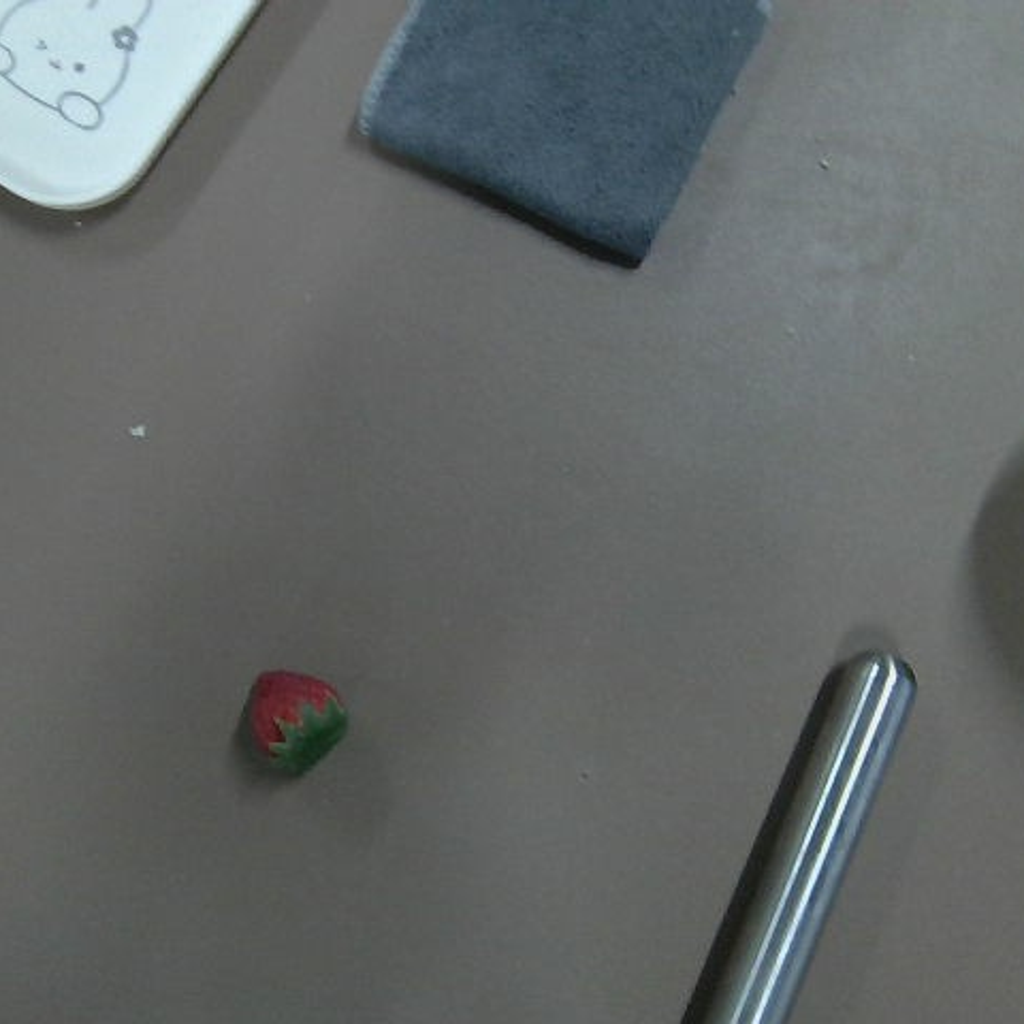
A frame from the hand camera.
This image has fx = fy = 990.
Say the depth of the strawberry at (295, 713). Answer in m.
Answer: Somewhere near 0.325 meters.
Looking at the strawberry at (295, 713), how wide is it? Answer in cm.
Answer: That'd be about 3.5 centimeters.
